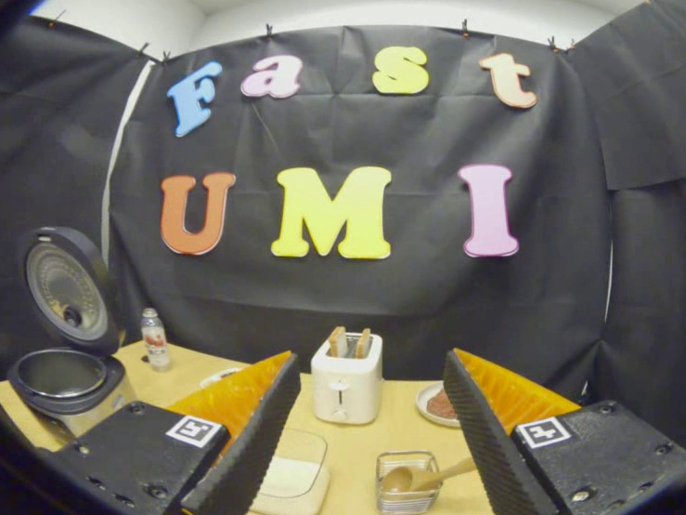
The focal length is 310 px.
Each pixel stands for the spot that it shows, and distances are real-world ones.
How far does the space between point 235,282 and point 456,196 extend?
0.748 m

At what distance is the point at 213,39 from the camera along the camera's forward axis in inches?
38.44

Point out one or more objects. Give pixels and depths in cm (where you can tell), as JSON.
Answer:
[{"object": "wire holder", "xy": [407, 483]}, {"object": "plate", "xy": [422, 404], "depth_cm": 59.3}, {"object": "table", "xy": [349, 513]}, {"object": "toaster", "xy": [347, 377], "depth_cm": 51.4}]

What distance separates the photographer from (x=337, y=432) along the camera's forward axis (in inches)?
20.00

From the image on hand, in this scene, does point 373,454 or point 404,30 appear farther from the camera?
point 404,30

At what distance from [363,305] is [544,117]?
3.098ft

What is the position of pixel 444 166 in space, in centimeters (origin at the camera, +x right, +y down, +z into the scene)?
(30.6, -31.2, 83.0)

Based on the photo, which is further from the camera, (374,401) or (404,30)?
(404,30)

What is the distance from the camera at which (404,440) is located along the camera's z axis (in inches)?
18.71

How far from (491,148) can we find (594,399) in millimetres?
1089

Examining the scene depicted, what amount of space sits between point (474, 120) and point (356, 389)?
0.931 metres

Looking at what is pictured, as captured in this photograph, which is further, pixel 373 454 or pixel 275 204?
pixel 275 204

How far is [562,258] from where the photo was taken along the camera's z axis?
0.747m

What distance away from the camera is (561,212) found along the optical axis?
748 millimetres

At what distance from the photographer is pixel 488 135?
0.805m

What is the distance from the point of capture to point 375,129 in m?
0.875

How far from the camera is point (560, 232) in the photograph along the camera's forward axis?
0.749 meters

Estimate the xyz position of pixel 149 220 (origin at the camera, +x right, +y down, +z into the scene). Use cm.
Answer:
(-71.8, -13.9, 92.6)
